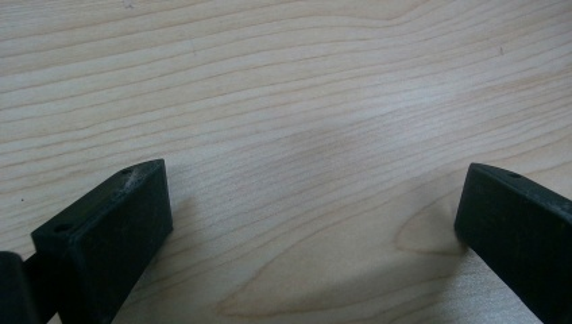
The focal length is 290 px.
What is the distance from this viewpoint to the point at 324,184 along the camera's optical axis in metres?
0.104

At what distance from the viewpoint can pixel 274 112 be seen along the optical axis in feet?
0.382

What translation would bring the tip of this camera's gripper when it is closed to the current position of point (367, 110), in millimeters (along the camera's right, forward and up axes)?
(23, 3, 28)

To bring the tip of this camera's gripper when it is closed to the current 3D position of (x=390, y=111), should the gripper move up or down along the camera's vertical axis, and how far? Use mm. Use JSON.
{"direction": "up", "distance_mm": 28}

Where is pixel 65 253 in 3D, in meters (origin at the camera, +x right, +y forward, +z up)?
(-0.040, 0.053, -0.017)

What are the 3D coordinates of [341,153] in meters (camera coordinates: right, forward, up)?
(0.021, 0.109, 0.003)

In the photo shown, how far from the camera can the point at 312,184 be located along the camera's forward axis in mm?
104

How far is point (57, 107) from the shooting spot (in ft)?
0.384

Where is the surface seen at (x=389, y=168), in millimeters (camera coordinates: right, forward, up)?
(38, 107, -2)

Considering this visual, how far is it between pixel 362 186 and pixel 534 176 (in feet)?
0.210

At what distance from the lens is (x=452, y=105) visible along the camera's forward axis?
11.8 centimetres

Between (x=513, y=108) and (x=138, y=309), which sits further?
(x=513, y=108)

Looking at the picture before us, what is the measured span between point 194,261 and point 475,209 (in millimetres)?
83

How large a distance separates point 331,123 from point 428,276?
0.062 meters

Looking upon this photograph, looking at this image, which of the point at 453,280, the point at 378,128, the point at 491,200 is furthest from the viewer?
the point at 378,128

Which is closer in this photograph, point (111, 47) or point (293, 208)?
point (293, 208)

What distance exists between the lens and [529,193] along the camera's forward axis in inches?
2.43

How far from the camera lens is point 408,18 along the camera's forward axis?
0.138m

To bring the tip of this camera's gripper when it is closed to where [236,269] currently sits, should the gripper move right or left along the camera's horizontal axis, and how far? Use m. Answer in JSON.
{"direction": "left", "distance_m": 0.025}

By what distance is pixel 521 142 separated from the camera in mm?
112

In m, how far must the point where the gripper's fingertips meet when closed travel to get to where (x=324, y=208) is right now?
0.016

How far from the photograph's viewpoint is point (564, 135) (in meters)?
0.113

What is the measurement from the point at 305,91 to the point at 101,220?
0.284 ft

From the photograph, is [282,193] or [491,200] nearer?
[491,200]

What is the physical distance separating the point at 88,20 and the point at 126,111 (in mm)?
58

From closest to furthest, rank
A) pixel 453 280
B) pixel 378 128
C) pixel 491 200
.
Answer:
1. pixel 491 200
2. pixel 453 280
3. pixel 378 128

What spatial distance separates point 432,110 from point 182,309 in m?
0.115
